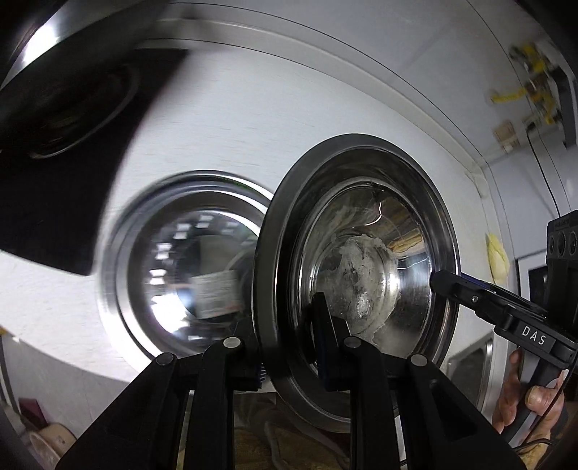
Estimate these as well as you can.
Tell me if the surface at <454, 170> is farther away than the surface at <435, 238>.
yes
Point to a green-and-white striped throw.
I don't see a green-and-white striped throw.
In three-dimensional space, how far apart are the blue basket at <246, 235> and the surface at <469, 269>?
I can't tell, because I don't see any blue basket.
How far does the camera sit from the white speckled counter at <235, 118>?
26.1 cm
Locate a steel bowl and estimate the distance from the camera (centimeters).
<360, 274>, 16.3 cm
